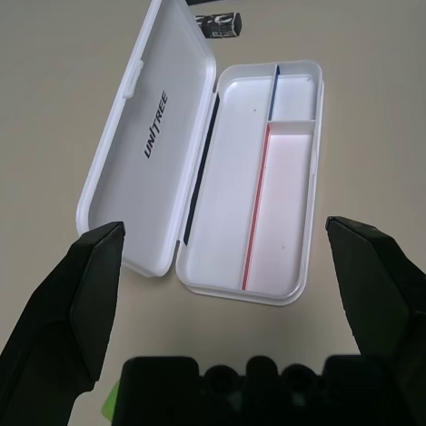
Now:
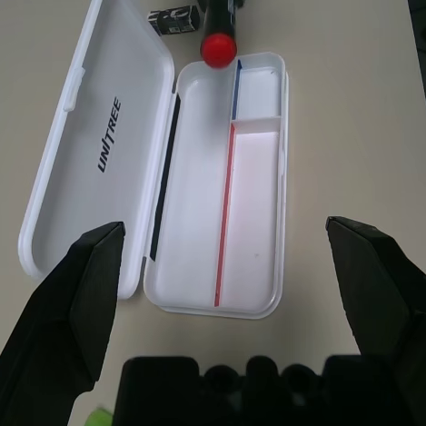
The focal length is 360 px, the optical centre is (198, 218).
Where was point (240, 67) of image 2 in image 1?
[278, 73]
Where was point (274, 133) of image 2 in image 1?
[308, 136]
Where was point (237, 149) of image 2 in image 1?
[271, 148]
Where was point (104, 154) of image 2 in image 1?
[151, 142]
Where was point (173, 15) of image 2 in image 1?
[217, 21]
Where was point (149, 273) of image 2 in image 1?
[181, 256]
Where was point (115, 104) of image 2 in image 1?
[163, 98]
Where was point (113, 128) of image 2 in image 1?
[159, 119]
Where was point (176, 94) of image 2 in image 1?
[216, 94]
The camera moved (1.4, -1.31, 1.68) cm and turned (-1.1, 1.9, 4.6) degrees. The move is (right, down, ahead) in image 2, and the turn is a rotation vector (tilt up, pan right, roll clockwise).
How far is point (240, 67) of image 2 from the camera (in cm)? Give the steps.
Same point in image 1: (278, 73)
Lens distortion: small
Without the rotation = (278, 73) rotated by (1.1, -1.9, -4.6) degrees = (254, 60)
Shift in x = 254 - 240 = 14 px
Pixels from centre = 254 - 198 = 56 px
Depth = (focal length * move right - pixels from centre * move ahead) / shift = (360 * 1.4 - 56 * 1.68) / 14 = (504 - 94.08) / 14 = 409.92 / 14 = 29.3 cm
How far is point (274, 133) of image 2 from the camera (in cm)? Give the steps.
Same point in image 1: (308, 136)
Lens distortion: small
Without the rotation = (308, 136) rotated by (1.1, -1.9, -4.6) degrees = (288, 121)
Shift in x = 288 - 274 = 14 px
Pixels from centre = 288 - 198 = 90 px
Depth = (focal length * move right - pixels from centre * move ahead) / shift = (360 * 1.4 - 90 * 1.68) / 14 = (504 - 151.2) / 14 = 352.8 / 14 = 25.2 cm
